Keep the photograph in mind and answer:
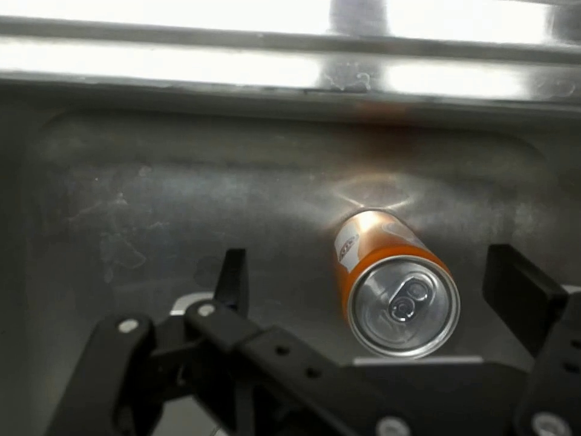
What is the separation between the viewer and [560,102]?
0.603ft

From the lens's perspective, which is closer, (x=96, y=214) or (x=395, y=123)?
(x=395, y=123)

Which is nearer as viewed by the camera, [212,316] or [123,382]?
[123,382]

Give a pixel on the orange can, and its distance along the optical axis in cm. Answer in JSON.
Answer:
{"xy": [397, 284], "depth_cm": 22.3}

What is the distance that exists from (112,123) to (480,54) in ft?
0.72

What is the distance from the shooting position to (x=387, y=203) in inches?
11.99

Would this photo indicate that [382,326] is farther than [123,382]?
Yes

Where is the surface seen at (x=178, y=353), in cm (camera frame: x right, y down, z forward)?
(-2.8, 3.4, 11.2)

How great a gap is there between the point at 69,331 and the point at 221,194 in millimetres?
151

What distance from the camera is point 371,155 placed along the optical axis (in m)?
0.30

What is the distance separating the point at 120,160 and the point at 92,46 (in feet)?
0.42

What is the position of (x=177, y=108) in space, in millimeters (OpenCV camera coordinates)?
(-63, -61, 248)

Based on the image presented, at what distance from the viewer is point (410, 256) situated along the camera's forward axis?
0.22 metres

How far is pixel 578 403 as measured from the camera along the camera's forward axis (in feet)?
0.25

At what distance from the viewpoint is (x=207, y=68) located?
183mm

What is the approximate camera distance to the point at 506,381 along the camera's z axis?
3.66 inches

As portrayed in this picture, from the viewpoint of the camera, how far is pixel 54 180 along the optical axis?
29.4cm

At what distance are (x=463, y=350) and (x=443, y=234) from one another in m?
0.09
